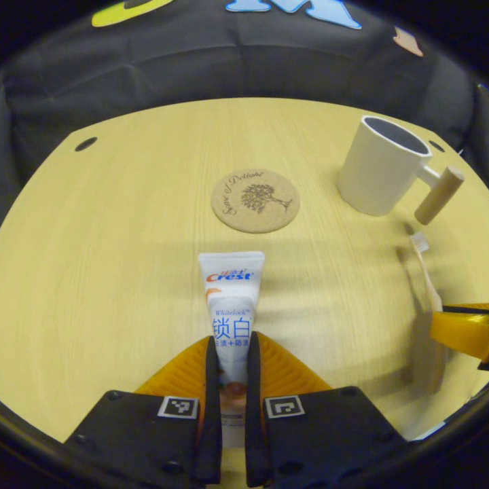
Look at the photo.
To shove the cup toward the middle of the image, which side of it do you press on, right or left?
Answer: right
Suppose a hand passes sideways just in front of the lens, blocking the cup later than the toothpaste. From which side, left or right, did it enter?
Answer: left
